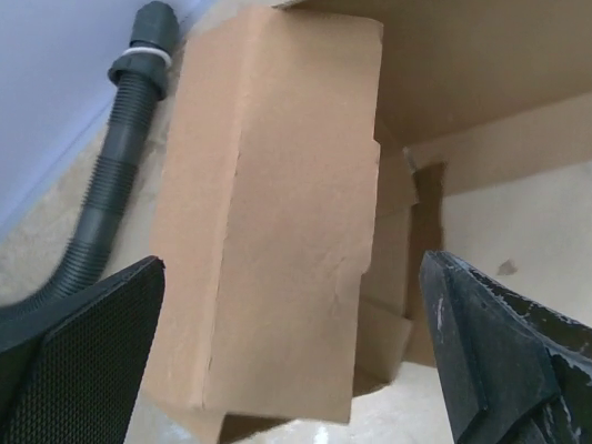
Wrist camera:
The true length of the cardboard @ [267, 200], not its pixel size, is 171 mm.
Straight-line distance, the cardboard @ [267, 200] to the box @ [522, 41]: 203 mm.
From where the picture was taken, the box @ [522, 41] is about 299 mm away.
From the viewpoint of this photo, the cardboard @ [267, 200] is 202 mm away.
